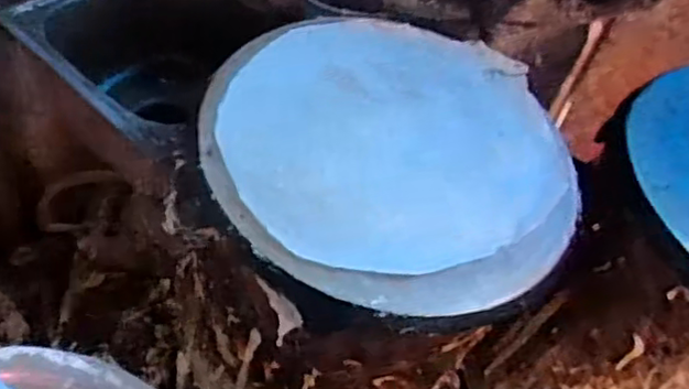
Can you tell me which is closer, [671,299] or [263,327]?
[263,327]

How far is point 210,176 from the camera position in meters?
0.68

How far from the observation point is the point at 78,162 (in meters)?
1.46

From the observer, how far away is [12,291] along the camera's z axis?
1439 mm

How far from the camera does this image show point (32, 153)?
1391 millimetres

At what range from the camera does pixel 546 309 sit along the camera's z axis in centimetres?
100.9

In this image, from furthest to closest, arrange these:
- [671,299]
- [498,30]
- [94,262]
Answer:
[94,262], [498,30], [671,299]

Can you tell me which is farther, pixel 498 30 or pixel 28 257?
pixel 28 257

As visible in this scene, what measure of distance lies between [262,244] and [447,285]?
16.9cm

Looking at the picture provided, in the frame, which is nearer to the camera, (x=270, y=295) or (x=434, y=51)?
(x=270, y=295)

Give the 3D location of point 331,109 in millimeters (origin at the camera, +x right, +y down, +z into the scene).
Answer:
(-15, -88, 753)

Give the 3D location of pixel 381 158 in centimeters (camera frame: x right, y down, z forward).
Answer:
(3.3, -3.6, 72.4)

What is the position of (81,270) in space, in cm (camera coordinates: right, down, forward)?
(-44.6, 13.1, 117.3)

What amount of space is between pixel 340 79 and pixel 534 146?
0.20 meters

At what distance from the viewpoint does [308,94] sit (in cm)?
76.0

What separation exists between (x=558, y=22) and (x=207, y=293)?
0.61 metres

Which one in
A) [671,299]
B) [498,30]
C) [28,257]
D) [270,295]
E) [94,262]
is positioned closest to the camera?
[270,295]

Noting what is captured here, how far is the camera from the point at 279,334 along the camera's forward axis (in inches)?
29.06

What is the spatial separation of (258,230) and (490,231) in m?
0.22

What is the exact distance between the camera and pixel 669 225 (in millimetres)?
798

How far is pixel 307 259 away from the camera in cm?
63.9

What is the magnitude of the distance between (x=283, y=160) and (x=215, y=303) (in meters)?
0.21

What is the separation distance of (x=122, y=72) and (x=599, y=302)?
2.848 ft
